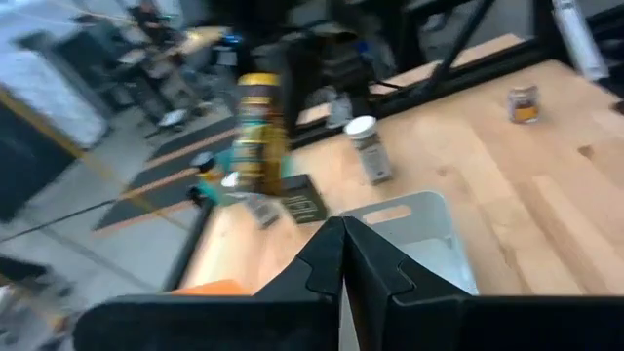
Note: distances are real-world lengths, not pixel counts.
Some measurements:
The Euclidean distance from pixel 389,233 to pixel 188,140 measures 375 centimetres.
From pixel 43,279 to pixel 286,273 it is 340 centimetres.
The distance separating pixel 107,194 and pixel 182,198 is roughly 147 centimetres.
